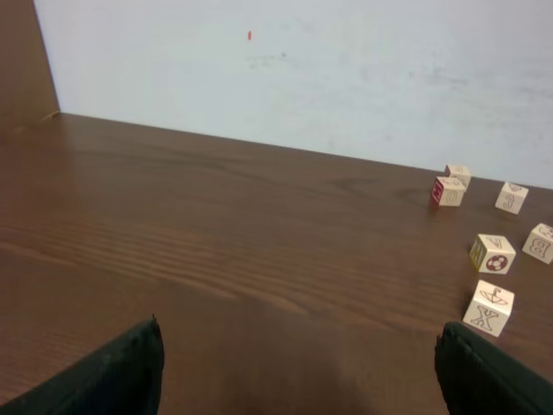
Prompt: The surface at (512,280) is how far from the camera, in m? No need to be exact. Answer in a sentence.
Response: The camera is separated from the surface at (512,280) by 0.37 m.

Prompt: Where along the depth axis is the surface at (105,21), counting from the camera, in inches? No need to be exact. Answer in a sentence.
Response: From the lens, the surface at (105,21) is about 23 in away.

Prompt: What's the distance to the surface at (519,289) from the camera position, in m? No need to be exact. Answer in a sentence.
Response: In this image, the depth of the surface at (519,289) is roughly 0.36 m.

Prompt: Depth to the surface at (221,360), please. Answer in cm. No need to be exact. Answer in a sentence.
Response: The depth of the surface at (221,360) is 28 cm.

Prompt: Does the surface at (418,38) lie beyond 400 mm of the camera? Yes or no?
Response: yes

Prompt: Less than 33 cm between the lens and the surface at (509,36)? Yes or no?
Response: no

